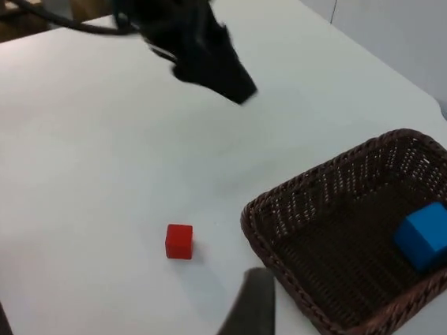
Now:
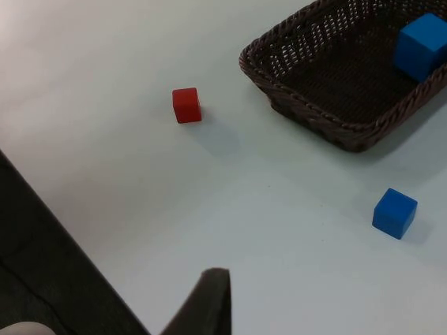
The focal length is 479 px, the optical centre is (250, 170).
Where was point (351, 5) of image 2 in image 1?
[363, 166]
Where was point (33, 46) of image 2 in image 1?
[39, 128]
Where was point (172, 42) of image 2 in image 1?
[180, 154]
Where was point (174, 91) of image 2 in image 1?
[169, 226]
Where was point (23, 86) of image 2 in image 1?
[18, 176]
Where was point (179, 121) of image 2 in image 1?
[168, 256]
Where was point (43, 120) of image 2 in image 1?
[29, 223]
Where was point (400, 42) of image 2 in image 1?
[403, 226]
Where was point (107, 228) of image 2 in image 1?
out of view
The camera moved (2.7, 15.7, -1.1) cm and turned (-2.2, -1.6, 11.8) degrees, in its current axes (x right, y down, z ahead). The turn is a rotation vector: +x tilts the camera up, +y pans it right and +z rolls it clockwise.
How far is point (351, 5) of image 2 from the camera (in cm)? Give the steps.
In image 1: (363, 166)
Lens distortion: small
Without the rotation = (363, 166) rotated by (2.2, 1.6, -11.8) degrees = (372, 123)
Disparity in y = 123 − 5 = 118 px
Pixels from centre = 123 − 170 = -47 px
Depth = (focal length × move down − pixels from centre × move ahead) / disparity = (479 × 15.7 − (-47) × (-1.1)) / 118 = (7520.3 − 51.7) / 118 = 7468.6 / 118 = 63.3 cm
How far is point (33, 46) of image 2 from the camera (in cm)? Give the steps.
In image 1: (39, 128)
Lens distortion: small
Without the rotation = (39, 128) rotated by (2.2, 1.6, -11.8) degrees = (48, 152)
Disparity in y = 152 − 46 = 106 px
Pixels from centre = 152 − 170 = -18 px
Depth = (focal length × move down − pixels from centre × move ahead) / disparity = (479 × 15.7 − (-18) × (-1.1)) / 106 = (7520.3 − 19.8) / 106 = 7500.5 / 106 = 70.8 cm
